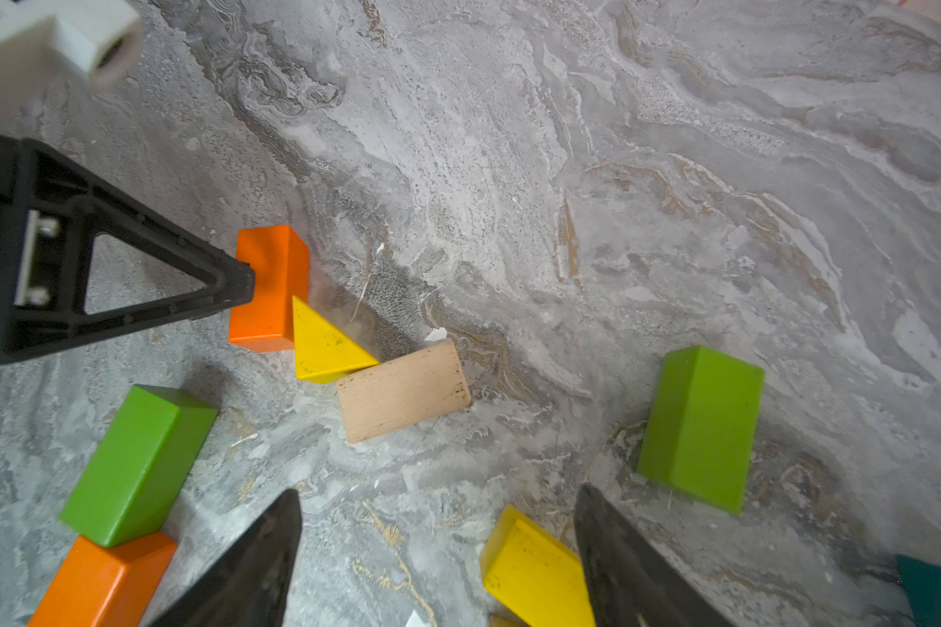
Viewed through the wrist-mounted camera, the orange brick located at [103, 584] is displaced vertically from the gripper's boresight by 8 cm down.
In this image, the depth of the green brick located at [124, 492] is roughly 16 cm.
Looking down the gripper's axis, the fingertips are behind the yellow block located at [330, 356] by 8 cm.
The fingertips would come level with the orange brick located at [103, 584] after a forward move of 2 cm.
To be in line with the orange brick located at [103, 584], the fingertips should slide 15 cm to the left.
